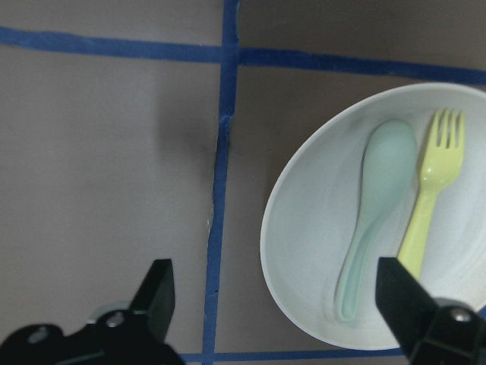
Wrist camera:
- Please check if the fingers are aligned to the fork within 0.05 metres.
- No
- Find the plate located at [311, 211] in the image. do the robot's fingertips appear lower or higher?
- Lower
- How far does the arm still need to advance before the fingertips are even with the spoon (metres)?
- Approximately 0.079 metres
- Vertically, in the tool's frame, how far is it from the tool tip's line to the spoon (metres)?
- Up: 0.041 metres
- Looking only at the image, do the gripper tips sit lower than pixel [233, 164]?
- Yes
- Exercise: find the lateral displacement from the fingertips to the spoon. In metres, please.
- Right: 0.077 metres
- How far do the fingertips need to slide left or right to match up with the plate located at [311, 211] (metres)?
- Right: 0.030 metres
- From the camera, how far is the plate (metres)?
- Approximately 0.248 metres
